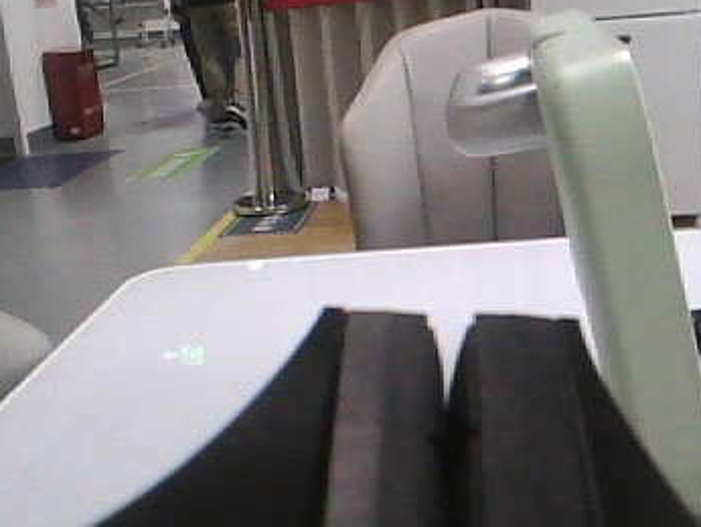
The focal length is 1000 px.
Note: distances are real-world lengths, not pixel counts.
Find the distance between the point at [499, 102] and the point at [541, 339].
0.269 m
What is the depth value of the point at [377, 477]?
0.089 m
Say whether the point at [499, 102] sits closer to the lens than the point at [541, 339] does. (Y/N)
N
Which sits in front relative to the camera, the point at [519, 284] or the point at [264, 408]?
The point at [264, 408]
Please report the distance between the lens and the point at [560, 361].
0.104 m
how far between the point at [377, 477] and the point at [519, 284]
0.749 m
